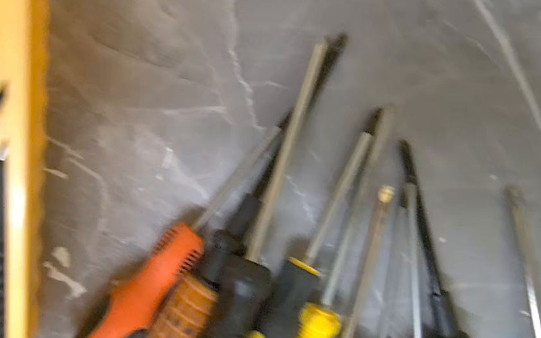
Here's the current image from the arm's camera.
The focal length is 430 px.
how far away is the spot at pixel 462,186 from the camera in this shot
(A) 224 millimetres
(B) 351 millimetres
(A) 224 millimetres
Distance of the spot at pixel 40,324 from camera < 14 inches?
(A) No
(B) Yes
(B) Yes
